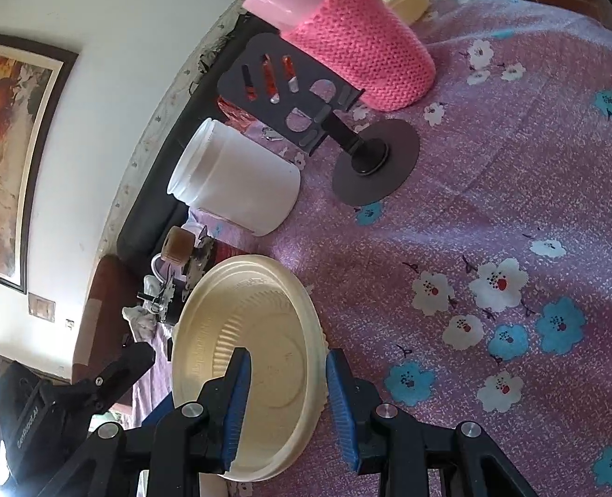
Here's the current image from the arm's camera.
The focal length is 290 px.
Input: From the black stand near [364, 156], how far is the spot at [318, 369]?
Output: 16.7 centimeters
Input: From the spot at [77, 258], how far is the spot at [207, 339]?
Output: 204.6 centimeters
Input: From the spot at [206, 246], how far is the spot at [453, 142]?
Output: 22.4 centimeters
Input: From the spot at [319, 483], how far is the spot at [313, 254]?
Output: 16.3 centimeters
Input: Along the viewing direction, how far away is the spot at [319, 483]?
Output: 13.2 centimeters
